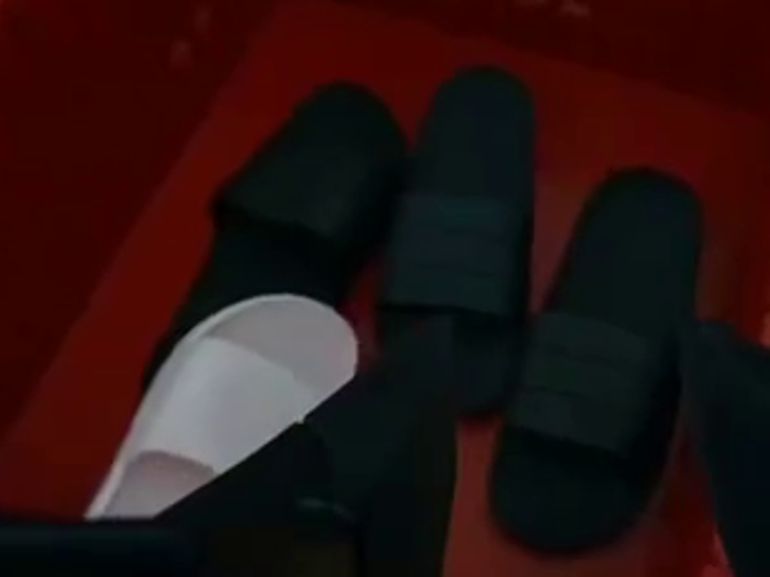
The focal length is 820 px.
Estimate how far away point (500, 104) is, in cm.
54.1
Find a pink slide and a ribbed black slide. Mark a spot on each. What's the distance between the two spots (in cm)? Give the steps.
Pink slide: pixel (257, 365), depth ≈ 44.4 cm
Ribbed black slide: pixel (580, 460), depth ≈ 43.3 cm
Offset across the image ≈ 18.3 cm
Depth offset = 44.4 - 43.3 = 1.1 cm
Distance = √(offset across the image² + depth offset²) = √(18.3² + 1.1²) = 18.3 cm
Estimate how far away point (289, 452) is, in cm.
6.9
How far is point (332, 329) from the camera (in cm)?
48.1
